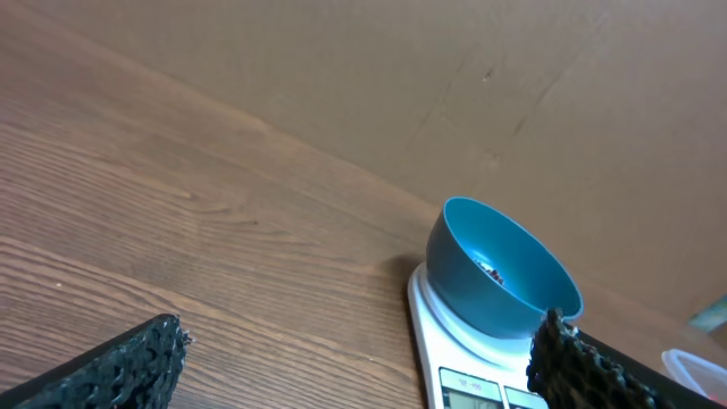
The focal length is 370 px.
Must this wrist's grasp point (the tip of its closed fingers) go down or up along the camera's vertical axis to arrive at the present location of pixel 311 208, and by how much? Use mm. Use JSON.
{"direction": "up", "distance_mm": 31}

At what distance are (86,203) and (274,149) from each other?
26.5 centimetres

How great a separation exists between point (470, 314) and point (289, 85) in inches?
16.50

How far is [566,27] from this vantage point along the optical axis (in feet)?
1.763

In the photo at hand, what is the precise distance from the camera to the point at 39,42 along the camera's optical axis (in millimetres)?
449

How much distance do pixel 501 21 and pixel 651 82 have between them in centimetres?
27.3

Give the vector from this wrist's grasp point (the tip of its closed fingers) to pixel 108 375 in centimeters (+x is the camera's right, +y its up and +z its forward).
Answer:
(-4.7, 0.2, -2.7)

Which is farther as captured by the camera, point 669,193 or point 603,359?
point 669,193

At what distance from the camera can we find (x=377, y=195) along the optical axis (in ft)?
1.880

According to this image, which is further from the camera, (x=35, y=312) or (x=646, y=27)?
(x=646, y=27)

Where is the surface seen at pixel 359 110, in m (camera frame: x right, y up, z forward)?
(-0.009, 0.151, 0.587)

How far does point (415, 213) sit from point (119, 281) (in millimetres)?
419

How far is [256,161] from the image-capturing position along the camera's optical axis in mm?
477

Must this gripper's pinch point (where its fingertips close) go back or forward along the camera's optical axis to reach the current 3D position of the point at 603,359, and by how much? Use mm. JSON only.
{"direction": "back", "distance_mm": 25}

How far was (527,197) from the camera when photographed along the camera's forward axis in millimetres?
680

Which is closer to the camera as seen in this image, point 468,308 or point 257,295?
point 257,295

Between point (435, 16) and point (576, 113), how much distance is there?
0.285m

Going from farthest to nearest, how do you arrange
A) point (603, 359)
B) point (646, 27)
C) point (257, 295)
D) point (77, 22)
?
1. point (646, 27)
2. point (77, 22)
3. point (257, 295)
4. point (603, 359)

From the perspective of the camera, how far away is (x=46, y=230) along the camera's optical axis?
26.2 centimetres

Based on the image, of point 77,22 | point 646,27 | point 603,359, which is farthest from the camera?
point 646,27

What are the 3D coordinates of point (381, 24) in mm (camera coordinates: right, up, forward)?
(23, 260, 525)

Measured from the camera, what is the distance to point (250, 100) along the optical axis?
57.2 centimetres

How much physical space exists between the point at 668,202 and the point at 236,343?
807 mm

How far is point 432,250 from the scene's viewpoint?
0.375 meters

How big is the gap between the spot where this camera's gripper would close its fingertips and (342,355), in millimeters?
228

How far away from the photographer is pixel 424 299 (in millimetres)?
379

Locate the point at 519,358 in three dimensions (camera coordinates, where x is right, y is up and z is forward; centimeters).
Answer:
(15.2, -15.0, 36.0)
